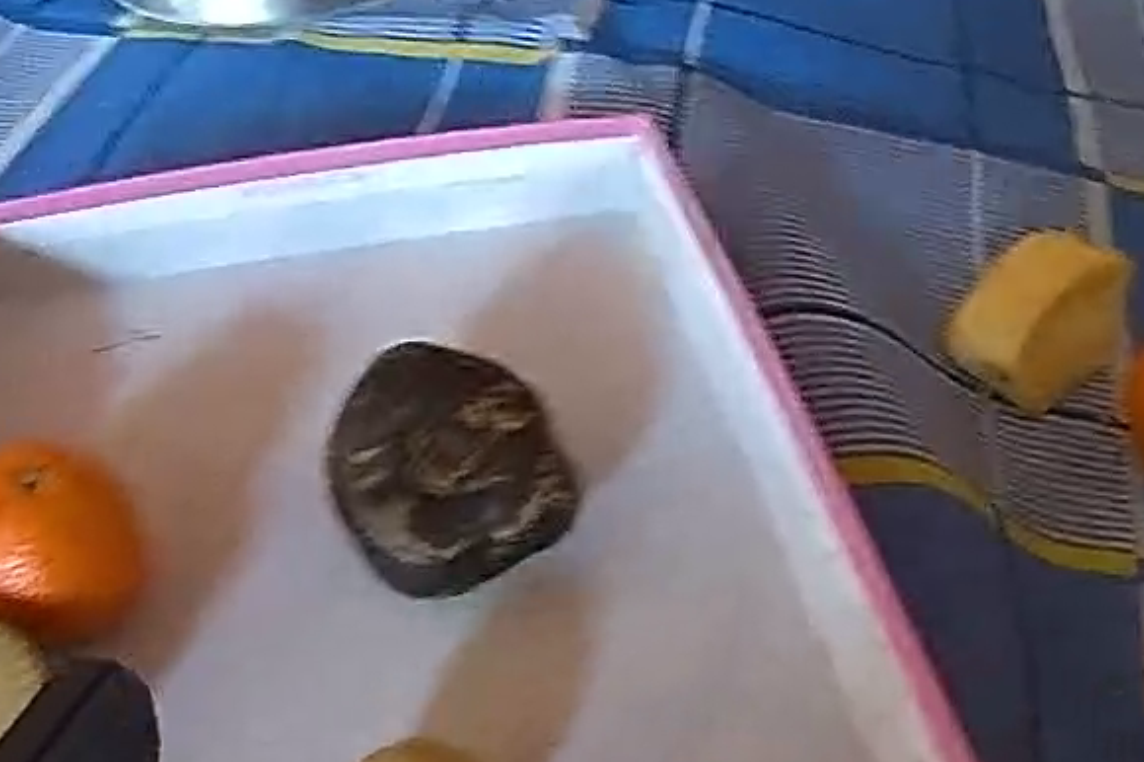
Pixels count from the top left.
Which side of the yellow fruit wedge at x=1036, y=326, left or right from the camera's view, is farther from the dark lumpy fruit at x=454, y=478 for a hand to reach in?
Answer:
Right.
Imagine showing someone this image flipped left-to-right; which object would they see farther right, the dark lumpy fruit at x=454, y=478 or the yellow fruit wedge at x=1036, y=326?
Answer:
The dark lumpy fruit.
